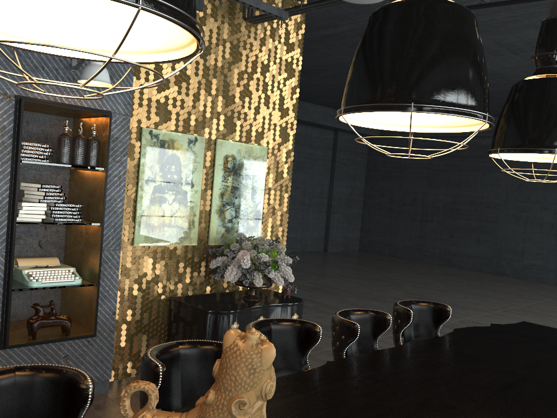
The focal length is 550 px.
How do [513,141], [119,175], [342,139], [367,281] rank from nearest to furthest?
[513,141] < [119,175] < [367,281] < [342,139]

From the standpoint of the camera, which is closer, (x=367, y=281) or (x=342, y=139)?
(x=367, y=281)

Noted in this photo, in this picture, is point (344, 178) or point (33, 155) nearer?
point (33, 155)

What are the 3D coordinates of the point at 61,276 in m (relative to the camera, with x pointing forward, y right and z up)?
(4.33, -1.72, -0.54)

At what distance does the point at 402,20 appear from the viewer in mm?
2057

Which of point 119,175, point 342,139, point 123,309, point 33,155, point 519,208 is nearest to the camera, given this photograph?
point 33,155

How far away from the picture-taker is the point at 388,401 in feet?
8.43

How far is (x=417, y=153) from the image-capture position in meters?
17.3

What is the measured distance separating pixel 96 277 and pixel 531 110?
3352 millimetres

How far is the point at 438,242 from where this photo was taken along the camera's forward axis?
16.7 meters

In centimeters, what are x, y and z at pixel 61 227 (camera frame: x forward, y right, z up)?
(483, -192, -16)

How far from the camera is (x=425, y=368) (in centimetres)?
313

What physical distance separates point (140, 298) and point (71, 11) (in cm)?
392

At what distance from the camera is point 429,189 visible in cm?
1694

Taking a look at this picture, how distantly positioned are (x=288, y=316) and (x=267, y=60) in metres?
2.72

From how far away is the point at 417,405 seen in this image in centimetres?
255

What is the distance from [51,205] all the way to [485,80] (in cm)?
338

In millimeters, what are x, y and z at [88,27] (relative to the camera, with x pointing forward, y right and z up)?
(1494, -518, 493)

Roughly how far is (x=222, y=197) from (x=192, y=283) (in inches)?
36.2

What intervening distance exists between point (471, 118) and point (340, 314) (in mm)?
1864

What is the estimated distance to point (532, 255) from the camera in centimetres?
1478

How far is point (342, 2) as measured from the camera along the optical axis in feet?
15.5
